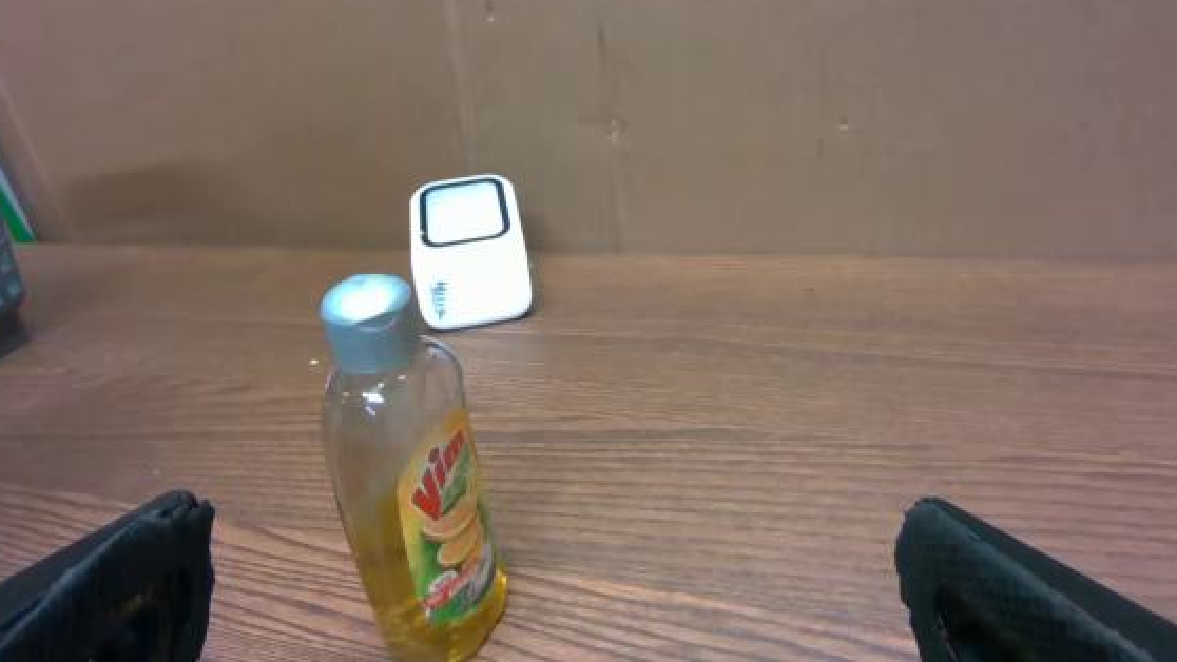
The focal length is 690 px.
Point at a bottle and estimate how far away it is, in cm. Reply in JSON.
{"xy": [401, 460], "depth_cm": 23.9}
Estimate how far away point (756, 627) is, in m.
0.284
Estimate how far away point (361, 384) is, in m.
0.233
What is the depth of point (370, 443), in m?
0.236
